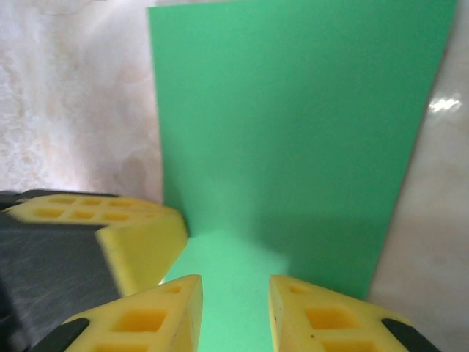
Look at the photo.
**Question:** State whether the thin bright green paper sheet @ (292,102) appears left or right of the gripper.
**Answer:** right

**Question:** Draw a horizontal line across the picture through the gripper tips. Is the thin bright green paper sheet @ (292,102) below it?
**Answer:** no

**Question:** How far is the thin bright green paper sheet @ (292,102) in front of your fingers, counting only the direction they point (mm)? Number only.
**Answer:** 12

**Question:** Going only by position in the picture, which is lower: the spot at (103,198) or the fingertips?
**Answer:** the fingertips

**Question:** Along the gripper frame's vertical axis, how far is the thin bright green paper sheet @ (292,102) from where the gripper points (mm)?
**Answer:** up: 57

